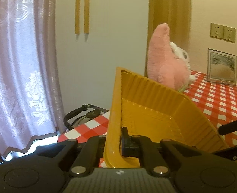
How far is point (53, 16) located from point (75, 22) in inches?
14.37

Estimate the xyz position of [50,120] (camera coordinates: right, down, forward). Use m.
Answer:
(-0.608, 0.215, 1.135)

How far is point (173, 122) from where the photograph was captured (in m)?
0.318

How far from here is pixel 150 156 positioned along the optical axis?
7.3 cm

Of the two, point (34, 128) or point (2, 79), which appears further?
point (34, 128)

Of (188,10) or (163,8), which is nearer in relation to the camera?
(163,8)

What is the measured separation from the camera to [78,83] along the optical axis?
836 mm

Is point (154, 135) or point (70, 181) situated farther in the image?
point (154, 135)

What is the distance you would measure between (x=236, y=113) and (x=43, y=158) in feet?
1.793

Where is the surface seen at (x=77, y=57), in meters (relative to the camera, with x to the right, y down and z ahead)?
(-0.241, -0.224, 0.764)

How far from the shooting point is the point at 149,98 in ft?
1.065

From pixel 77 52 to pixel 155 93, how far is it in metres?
0.583

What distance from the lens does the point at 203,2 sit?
0.598m

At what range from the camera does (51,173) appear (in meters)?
0.052

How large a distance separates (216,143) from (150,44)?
0.337 meters

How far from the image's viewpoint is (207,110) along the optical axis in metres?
0.389

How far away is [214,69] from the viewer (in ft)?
1.956
